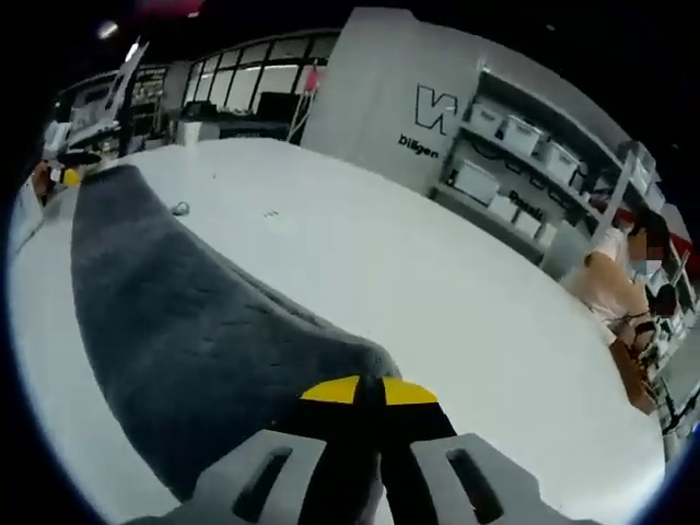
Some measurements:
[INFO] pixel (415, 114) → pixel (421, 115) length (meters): 0.07
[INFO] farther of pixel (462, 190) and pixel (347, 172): pixel (462, 190)
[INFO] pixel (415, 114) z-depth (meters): 2.03
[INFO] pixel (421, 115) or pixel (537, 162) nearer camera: pixel (537, 162)
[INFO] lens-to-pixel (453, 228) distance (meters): 0.59
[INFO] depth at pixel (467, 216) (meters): 2.10
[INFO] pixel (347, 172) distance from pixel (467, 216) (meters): 1.78
